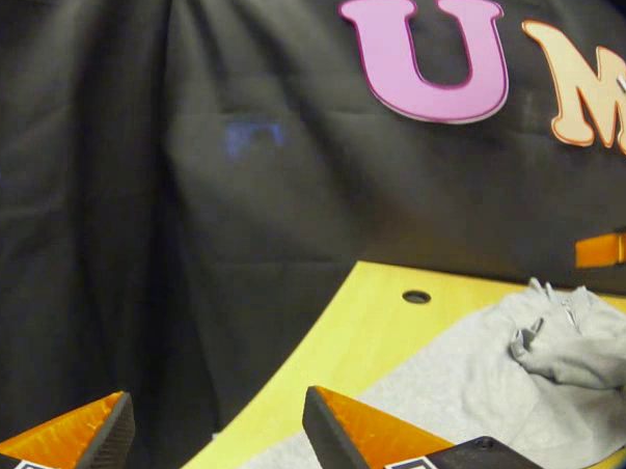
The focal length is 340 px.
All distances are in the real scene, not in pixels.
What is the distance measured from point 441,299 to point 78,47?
76.2 cm

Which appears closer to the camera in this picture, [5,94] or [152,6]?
[5,94]

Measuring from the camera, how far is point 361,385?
13.74 inches

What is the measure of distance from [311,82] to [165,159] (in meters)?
0.36

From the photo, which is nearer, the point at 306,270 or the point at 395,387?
the point at 395,387

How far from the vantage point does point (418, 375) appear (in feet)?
1.19

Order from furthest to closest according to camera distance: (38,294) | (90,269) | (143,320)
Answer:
1. (143,320)
2. (90,269)
3. (38,294)

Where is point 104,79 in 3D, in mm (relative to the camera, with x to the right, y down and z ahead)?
(-313, -299, 406)

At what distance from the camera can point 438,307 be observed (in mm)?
537

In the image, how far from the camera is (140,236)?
535mm

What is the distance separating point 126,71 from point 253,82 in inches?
10.35

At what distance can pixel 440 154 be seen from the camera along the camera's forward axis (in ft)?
1.96

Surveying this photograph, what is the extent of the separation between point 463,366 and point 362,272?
336 mm

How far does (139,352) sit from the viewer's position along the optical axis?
0.53 m

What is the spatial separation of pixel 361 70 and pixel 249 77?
23.2 centimetres

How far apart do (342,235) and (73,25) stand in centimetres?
66.6

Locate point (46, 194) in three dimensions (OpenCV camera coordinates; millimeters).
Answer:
(-348, -68, 335)

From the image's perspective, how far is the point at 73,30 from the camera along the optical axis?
0.31 meters

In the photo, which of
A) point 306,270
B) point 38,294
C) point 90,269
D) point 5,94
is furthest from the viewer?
point 306,270

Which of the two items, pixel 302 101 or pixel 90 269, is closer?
pixel 90 269

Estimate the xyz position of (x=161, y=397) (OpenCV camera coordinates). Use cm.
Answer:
(-31.3, 41.7, 59.7)

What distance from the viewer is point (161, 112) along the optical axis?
59.9cm

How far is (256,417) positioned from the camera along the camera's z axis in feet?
0.94
